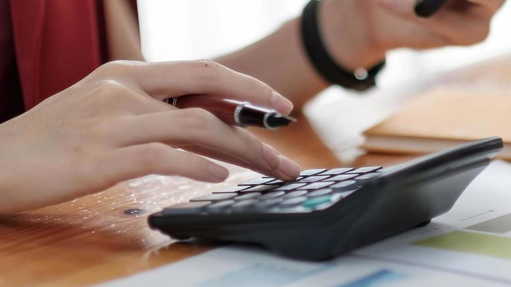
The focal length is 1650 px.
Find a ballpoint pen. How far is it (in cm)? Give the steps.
Position in the image: (233, 110)
Edges: (164, 99), (295, 122)
Size in the image = √((295 − 164)² + (122 − 99)²) = 133 px
Real size ≈ 6.2 cm
Distance = focal length × real size ÷ size in the image = 1650 × 6.2 ÷ 133 = 76.9 cm
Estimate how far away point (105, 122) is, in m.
0.754
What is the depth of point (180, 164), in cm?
74.4
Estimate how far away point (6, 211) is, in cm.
78.4
